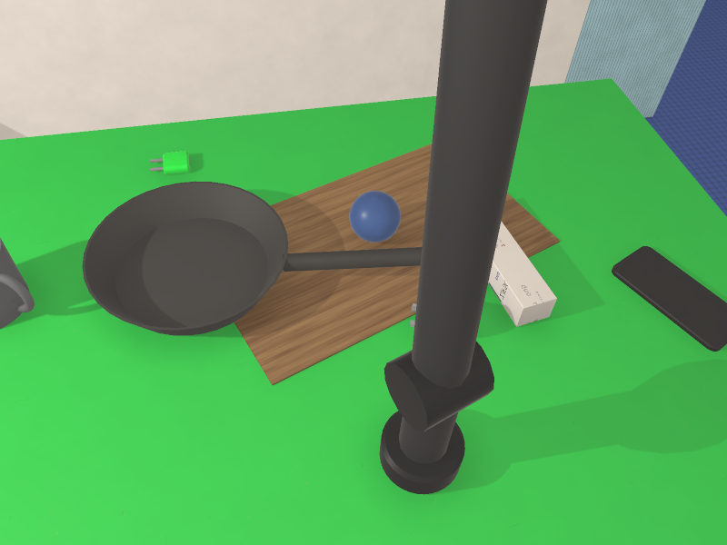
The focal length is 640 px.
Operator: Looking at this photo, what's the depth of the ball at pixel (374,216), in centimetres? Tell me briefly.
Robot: Close to 80.0cm.
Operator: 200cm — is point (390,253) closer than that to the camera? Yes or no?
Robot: yes
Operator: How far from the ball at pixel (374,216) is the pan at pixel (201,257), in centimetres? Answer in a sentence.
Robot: They're about 22.6cm apart.
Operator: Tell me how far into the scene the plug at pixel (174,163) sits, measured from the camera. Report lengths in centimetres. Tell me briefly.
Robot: 91.8cm, roughly.
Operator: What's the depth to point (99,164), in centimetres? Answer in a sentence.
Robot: It's 93.2cm away.
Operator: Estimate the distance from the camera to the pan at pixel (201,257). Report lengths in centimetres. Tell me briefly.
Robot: Looks like 81.5cm.
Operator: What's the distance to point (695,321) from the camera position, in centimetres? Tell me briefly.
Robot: Roughly 77.7cm.
